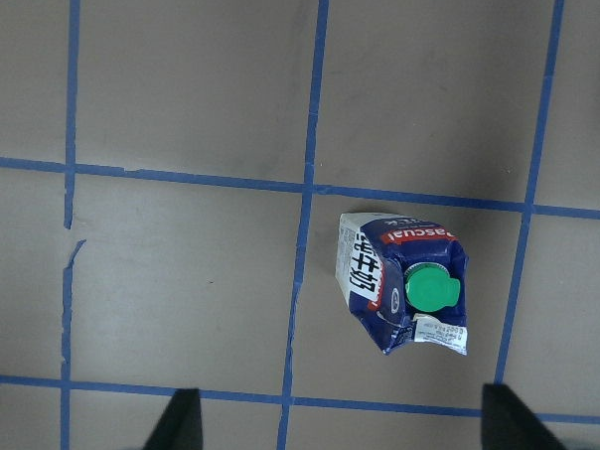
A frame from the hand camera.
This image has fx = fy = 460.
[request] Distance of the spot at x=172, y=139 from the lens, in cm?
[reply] 47.4 cm
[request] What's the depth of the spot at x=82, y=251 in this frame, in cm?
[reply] 48.9 cm
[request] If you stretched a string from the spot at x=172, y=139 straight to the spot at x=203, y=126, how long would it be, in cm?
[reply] 3.4 cm
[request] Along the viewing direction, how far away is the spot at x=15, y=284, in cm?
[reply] 49.3 cm
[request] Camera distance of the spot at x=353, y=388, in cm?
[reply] 52.0 cm
